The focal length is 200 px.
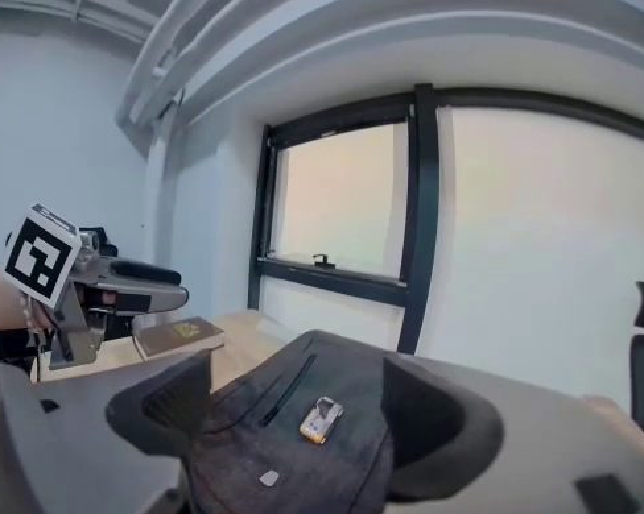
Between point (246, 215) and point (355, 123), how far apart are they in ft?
2.476

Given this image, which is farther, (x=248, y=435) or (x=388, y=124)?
(x=388, y=124)

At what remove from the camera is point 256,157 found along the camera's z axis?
106.6 centimetres

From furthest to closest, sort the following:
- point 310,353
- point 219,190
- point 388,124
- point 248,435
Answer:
point 219,190 > point 388,124 > point 310,353 > point 248,435

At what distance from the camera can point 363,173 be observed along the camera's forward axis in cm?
89.3

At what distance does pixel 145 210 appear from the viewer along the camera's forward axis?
1029 millimetres

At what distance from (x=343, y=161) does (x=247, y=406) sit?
100.7cm

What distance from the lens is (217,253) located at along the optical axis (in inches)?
36.82

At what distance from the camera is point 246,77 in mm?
832

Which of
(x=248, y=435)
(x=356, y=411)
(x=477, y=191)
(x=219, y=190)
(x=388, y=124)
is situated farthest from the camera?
(x=219, y=190)

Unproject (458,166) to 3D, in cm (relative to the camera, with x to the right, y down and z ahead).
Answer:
(55.7, -35.8, 69.5)

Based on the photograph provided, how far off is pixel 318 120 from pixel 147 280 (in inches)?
42.54

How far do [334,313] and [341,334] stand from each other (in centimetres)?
11.0

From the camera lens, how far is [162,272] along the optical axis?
0.654ft

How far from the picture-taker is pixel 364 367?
1.143 feet

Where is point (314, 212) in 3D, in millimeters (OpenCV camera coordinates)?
(-36, -234, 1039)

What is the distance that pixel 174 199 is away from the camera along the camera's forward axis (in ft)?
4.054

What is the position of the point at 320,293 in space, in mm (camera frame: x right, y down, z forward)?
(-8, 183, 993)

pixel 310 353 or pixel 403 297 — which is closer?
pixel 310 353

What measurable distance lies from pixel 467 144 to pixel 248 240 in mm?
1179

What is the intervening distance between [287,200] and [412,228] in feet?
2.310

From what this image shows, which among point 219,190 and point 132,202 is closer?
point 219,190

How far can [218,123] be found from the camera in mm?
962
